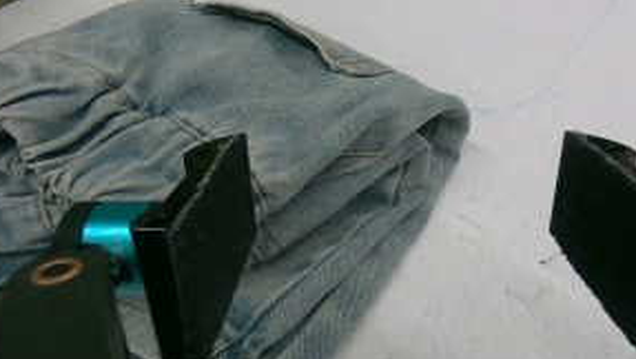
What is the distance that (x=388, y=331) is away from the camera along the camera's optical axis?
16.9 centimetres

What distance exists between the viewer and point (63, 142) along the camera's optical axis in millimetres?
177

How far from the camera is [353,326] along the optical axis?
171 millimetres

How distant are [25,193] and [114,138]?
35 millimetres

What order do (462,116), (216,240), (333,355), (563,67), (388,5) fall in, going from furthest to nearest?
(388,5) → (563,67) → (462,116) → (333,355) → (216,240)

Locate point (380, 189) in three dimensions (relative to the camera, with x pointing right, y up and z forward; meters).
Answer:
(0.025, -0.004, 0.189)

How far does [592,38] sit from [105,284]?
29.9cm

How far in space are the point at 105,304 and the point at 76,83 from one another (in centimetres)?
15.0

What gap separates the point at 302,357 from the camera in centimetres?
15.6

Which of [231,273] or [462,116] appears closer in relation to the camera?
[231,273]

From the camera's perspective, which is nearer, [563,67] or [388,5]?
[563,67]

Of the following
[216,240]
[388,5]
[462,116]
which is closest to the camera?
[216,240]

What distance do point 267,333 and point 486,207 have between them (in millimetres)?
106

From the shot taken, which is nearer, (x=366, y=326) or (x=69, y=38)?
(x=366, y=326)

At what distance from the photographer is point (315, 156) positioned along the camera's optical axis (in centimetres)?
16.5

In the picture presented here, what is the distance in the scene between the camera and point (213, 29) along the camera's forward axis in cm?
21.9

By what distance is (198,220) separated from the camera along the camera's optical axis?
0.09m

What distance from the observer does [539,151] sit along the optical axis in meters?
0.22

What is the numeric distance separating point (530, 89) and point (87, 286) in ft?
0.79

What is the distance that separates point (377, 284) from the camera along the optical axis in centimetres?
17.9

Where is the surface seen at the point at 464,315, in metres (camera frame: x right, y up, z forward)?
(0.053, -0.049, 0.168)

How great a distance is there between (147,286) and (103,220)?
0.02m

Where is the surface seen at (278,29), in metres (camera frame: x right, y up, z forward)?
(-0.017, 0.065, 0.213)
